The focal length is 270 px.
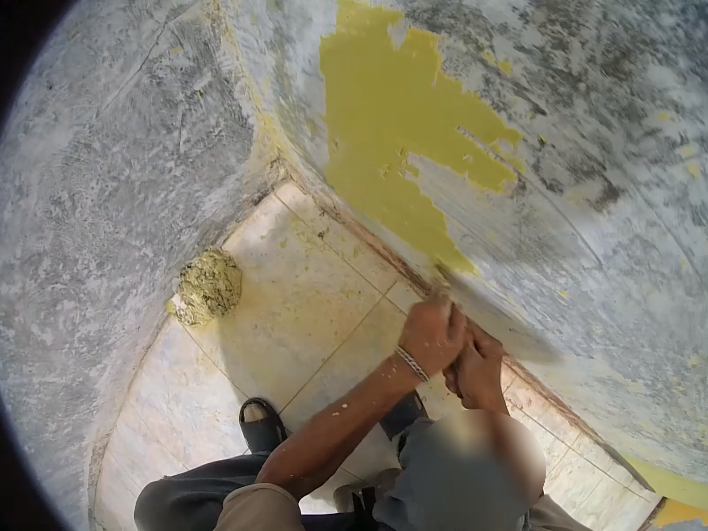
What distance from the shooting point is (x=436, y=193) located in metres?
0.23

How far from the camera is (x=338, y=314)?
1.905 feet

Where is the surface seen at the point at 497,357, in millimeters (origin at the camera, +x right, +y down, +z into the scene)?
(175, 117, 292)

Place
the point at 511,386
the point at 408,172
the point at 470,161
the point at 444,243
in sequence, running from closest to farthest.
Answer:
the point at 470,161 < the point at 408,172 < the point at 444,243 < the point at 511,386

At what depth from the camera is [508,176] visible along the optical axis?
0.14 metres

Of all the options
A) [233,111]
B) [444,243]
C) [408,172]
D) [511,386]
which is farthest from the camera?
[511,386]

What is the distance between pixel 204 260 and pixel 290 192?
25.8cm

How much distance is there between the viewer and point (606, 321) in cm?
15.0

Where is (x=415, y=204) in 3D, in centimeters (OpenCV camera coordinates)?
(6.2, -6.3, 27.1)

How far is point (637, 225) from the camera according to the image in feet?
0.26

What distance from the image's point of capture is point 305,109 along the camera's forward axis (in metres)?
0.27

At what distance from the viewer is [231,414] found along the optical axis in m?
0.55

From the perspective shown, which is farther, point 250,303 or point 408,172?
point 250,303

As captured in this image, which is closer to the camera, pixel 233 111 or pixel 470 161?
pixel 470 161

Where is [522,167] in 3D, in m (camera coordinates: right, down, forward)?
(0.094, -0.057, 0.126)

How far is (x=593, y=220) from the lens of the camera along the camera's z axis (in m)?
0.11

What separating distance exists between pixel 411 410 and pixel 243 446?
44.2 centimetres

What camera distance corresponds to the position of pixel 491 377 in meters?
0.28

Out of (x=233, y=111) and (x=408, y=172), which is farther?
(x=233, y=111)

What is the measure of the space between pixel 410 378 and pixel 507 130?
278mm

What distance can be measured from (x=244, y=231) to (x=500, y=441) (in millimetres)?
645

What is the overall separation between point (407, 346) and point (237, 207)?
1.534 feet

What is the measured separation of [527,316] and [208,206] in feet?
1.83
